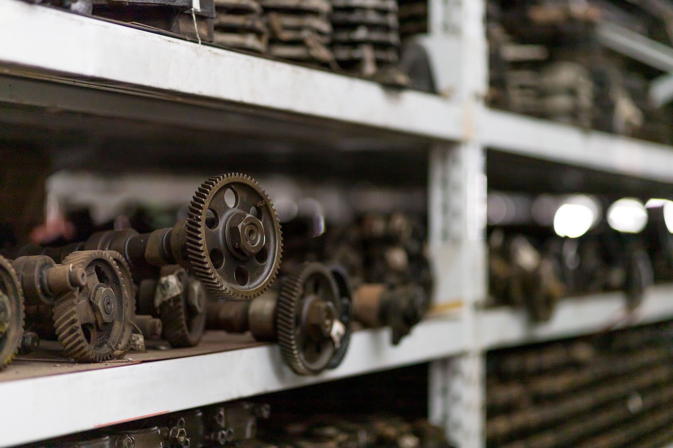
[request] What's the depth to the large toothed gear at x=233, y=237, in millimeters? No need to be exact.
[reply] 1174 mm
[request] In the actual world, the hexagonal nut at x=245, y=234 is how far from the large toothed gear at x=233, y=237, in millimeters? No need to be exact.
[reply] 15 mm
[request] More than 800 mm between the camera and the hexagonal nut at x=245, y=234? (yes/no)
[reply] Yes
[request] What distance separates the point at x=289, y=17 from the camera, in millimeters? No need to be exact.
[reply] 1525 mm
[request] The point at x=14, y=303 — depth, in millimeters? No need to be exact.
[reply] 1081 mm
